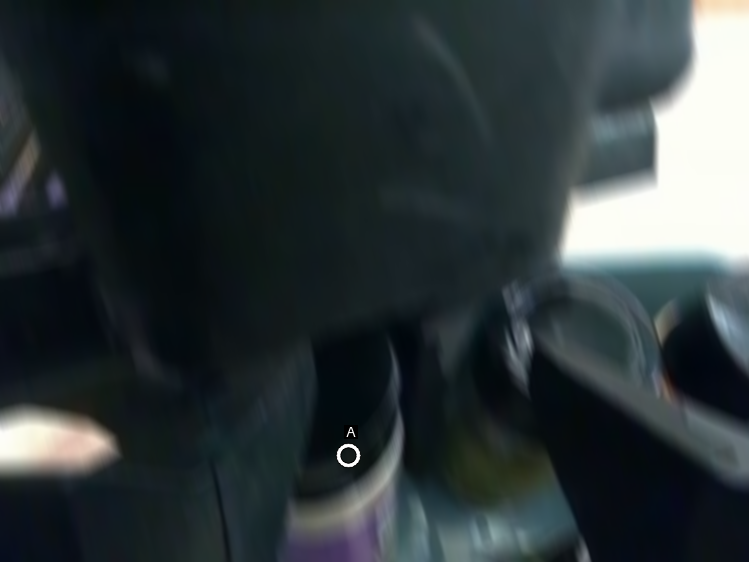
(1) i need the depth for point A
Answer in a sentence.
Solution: From the lens, point A is about 10.1 centimeters away.
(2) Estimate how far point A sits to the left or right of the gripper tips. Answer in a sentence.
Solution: The TCP must translate sideways to align with point A, by 1.5 centimeters left.
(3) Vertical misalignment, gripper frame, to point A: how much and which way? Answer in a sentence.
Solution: On the wrist cam picture, point A is away from where the fingers aim, vertically, by 1.2 centimeters down.
